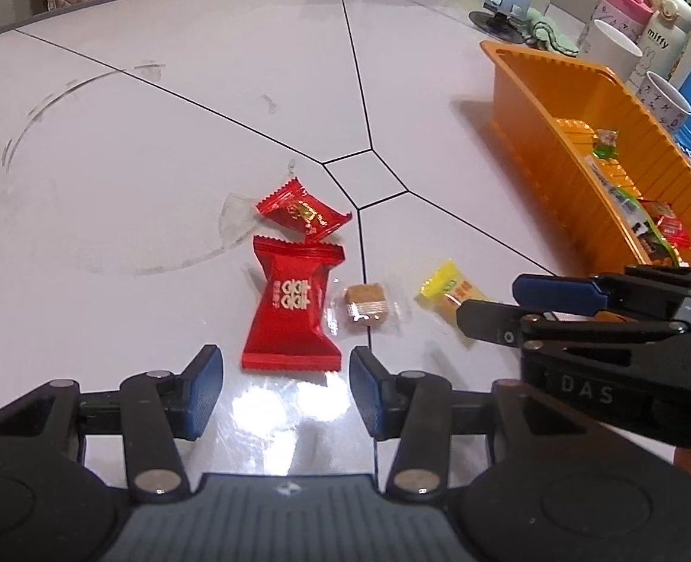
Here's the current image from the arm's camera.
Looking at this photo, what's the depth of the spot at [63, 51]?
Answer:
Roughly 0.316 meters
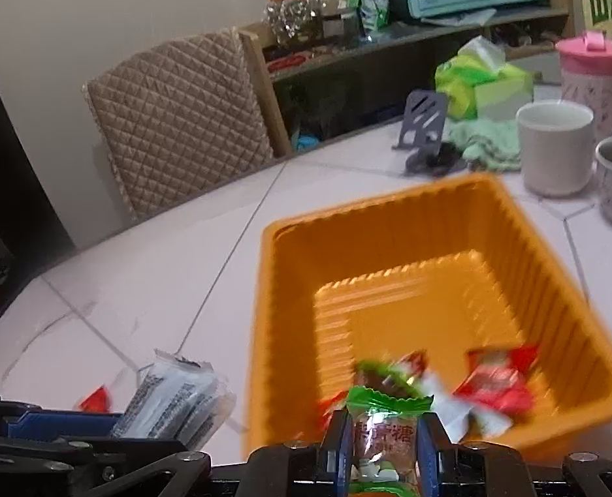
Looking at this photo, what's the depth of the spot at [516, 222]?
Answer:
Roughly 0.347 meters
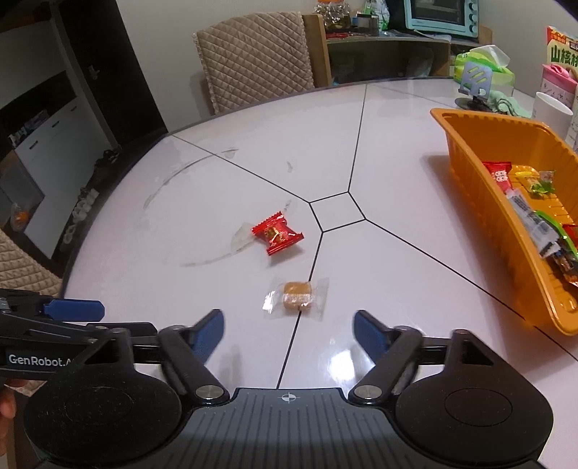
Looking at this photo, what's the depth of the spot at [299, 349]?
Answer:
Roughly 0.190 meters
